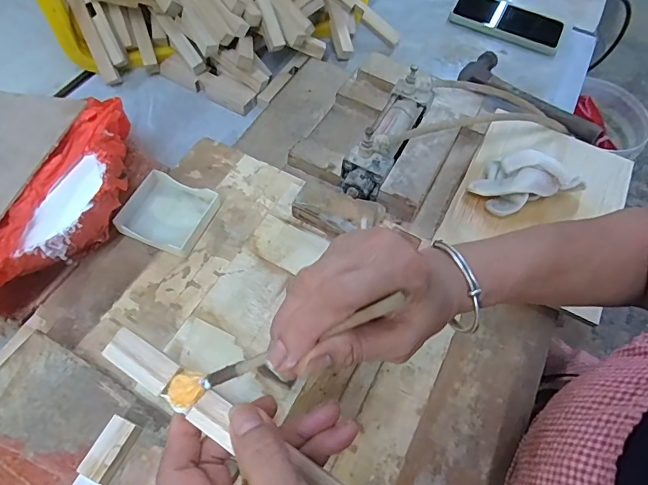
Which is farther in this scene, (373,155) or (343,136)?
(343,136)

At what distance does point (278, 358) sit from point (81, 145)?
12.05 inches

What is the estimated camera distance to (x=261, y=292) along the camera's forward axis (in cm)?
39.3

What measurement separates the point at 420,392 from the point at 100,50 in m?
0.557

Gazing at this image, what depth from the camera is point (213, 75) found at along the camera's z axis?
0.578 m

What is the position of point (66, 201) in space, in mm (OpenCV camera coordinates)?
(-218, -35, 370)

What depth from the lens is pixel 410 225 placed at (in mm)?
452

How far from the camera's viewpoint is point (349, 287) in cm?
19.5

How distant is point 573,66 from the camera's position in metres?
0.644

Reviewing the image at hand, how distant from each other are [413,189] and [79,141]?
12.37 inches

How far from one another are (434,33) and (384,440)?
587mm

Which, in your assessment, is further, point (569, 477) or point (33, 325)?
point (33, 325)

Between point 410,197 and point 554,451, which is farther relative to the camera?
point 410,197

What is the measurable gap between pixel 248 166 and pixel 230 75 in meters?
0.178

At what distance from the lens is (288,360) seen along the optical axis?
0.199 meters

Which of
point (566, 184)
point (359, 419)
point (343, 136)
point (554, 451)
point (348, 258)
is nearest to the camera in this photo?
point (348, 258)

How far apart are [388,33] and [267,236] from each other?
1.270 feet

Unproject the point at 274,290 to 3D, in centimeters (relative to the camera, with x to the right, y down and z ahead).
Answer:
(-4.4, 4.3, 39.4)

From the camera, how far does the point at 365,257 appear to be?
0.217 m

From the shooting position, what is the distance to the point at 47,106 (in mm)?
397

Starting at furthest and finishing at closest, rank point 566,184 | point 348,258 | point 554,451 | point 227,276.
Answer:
point 566,184 > point 227,276 > point 554,451 > point 348,258

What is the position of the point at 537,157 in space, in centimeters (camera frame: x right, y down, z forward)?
(22.6, -9.1, 46.2)

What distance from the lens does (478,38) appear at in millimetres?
663
